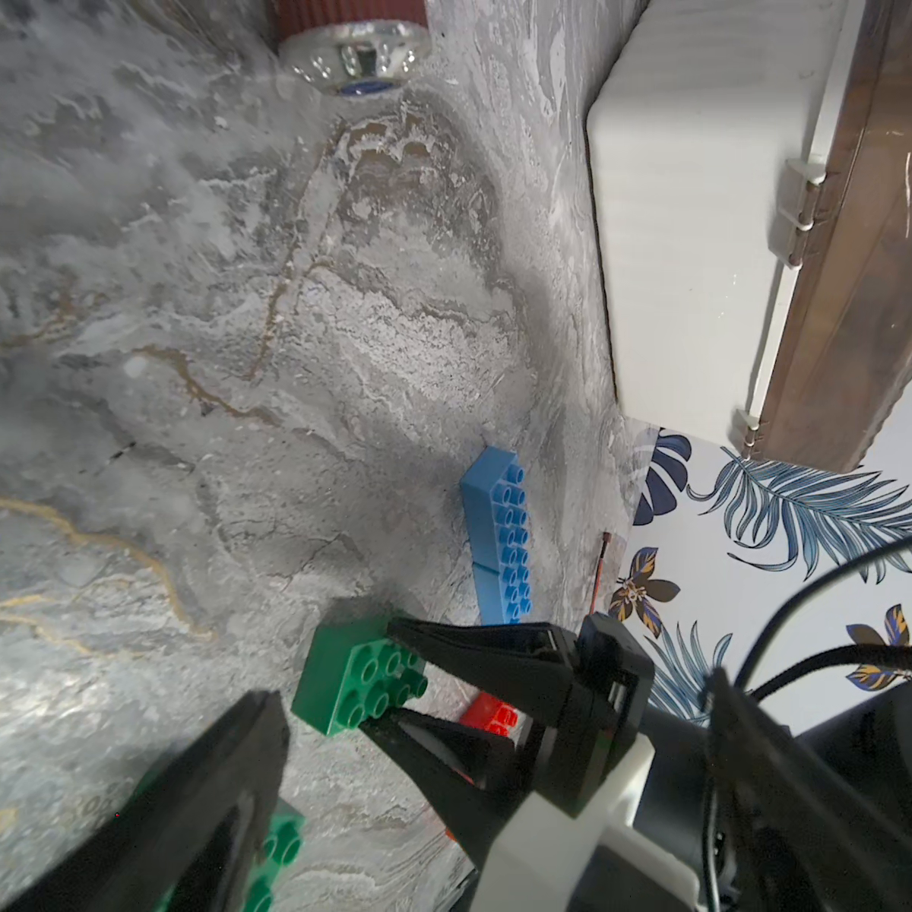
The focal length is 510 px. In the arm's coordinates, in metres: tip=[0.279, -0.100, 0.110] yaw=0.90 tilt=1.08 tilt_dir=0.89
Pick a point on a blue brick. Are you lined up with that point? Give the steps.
Blue brick: at (490, 486)
Spot straight below the gripper: (164, 546)
Error right in the picture ≈ 0.148 m
Error up in the picture ≈ -0.061 m, ignoring height (the point only appears above the landing spot because of the viewpoint)
Picture right, in the arm's axes = (cos(yaw), sin(yaw)) = (cos(0.90), sin(0.90)) = (0.622, 0.783)
Picture up, in the arm's axes = (-sin(yaw), cos(yaw)) = (-0.783, 0.622)
Move = error right * picture right + error up * picture up = 0.148 * (0.622, 0.783) + (-0.061) * (-0.783, 0.622) = (0.140, 0.078) m
Target = tip + move = (0.279, -0.100) + (0.140, 0.078) = (0.419, -0.022) m
Distance to move = sqrt(0.140^2 + 0.078^2) = 0.160 m
Lined up (within 0.02 m)? 0.160 >= 0.02, so no
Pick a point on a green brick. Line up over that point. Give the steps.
Green brick: at (364, 676)
Spot straight below the gripper: (164, 546)
Error right in the picture ≈ 0.043 m
Error up in the picture ≈ -0.085 m
Picture right, in the arm's axes = (cos(yaw), sin(yaw)) = (cos(0.90), sin(0.90)) = (0.622, 0.783)
Picture up, in the arm's axes = (-sin(yaw), cos(yaw)) = (-0.783, 0.622)
Move = error right * picture right + error up * picture up = 0.043 * (0.622, 0.783) + (-0.085) * (-0.783, 0.622) = (0.093, -0.019) m
Target = tip + move = (0.279, -0.100) + (0.093, -0.019) = (0.372, -0.119) m
Distance to move = sqrt(0.093^2 + (-0.019)^2) = 0.095 m
Lined up to begin with (within 0.02 m)? 0.095 >= 0.02, so no
